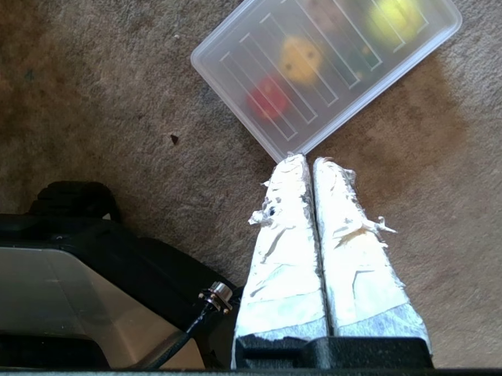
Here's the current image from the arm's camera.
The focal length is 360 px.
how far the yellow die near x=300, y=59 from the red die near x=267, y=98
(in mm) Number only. 62
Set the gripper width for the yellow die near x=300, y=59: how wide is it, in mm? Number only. 50
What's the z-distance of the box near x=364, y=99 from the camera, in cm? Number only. 43.1
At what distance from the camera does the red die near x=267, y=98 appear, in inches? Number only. 18.0
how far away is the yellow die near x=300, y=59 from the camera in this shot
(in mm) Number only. 444
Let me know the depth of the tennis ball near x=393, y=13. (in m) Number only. 0.421
